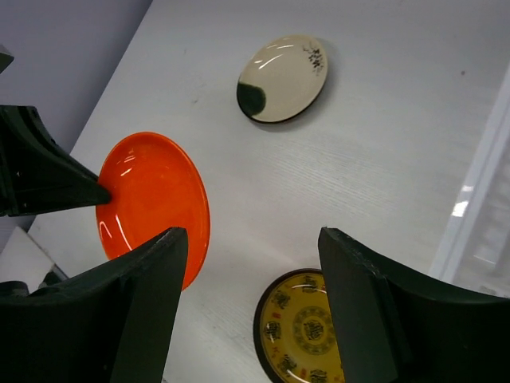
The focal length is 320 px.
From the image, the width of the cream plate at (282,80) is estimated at 15.5 cm.
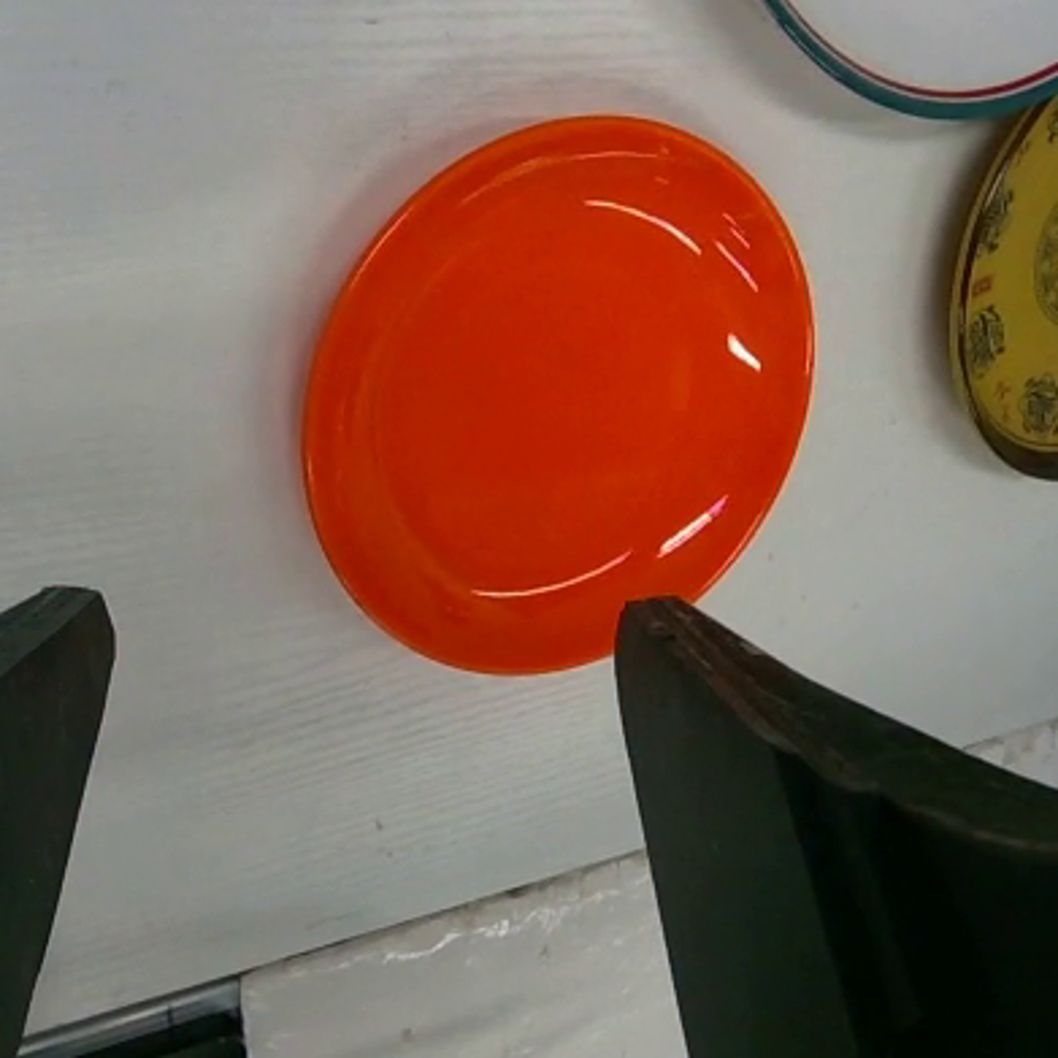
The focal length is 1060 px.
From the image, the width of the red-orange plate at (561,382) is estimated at 14.8 cm.
